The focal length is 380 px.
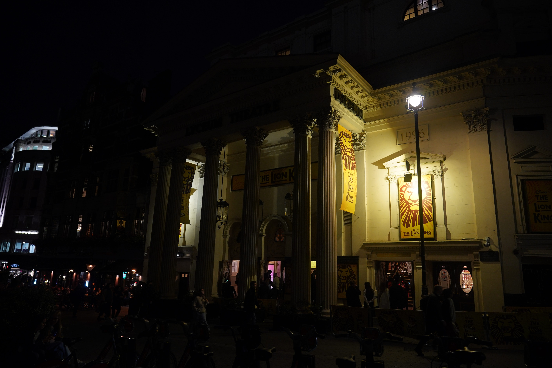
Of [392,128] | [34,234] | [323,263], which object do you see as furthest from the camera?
[34,234]

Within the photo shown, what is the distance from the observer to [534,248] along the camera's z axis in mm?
13789

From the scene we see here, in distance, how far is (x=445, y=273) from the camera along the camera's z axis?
15.2m

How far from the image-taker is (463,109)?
51.9 ft

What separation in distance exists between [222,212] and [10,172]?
5309 centimetres

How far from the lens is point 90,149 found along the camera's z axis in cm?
3684

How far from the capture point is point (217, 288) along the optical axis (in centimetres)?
2234

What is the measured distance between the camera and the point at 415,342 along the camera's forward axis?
1116cm

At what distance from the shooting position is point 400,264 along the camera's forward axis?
1620cm

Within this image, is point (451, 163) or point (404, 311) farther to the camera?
point (451, 163)

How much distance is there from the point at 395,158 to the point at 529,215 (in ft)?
18.3

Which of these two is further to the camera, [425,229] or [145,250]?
[145,250]

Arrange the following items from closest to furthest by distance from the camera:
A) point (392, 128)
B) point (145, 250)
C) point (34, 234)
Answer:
point (392, 128) < point (145, 250) < point (34, 234)

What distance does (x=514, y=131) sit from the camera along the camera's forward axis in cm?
1513

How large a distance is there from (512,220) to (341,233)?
6.76m

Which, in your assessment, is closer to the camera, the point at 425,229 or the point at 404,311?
the point at 404,311

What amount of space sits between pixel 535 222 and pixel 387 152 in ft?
21.0

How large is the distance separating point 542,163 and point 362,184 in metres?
7.03

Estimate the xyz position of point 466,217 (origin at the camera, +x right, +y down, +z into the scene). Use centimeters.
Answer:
(768, 137, 1516)

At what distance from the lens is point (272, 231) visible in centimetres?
2148

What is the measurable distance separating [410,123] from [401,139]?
0.78m

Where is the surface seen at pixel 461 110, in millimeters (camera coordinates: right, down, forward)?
(7856, -3092, 15875)

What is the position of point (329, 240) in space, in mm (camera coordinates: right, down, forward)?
(2036, 2148, 14328)
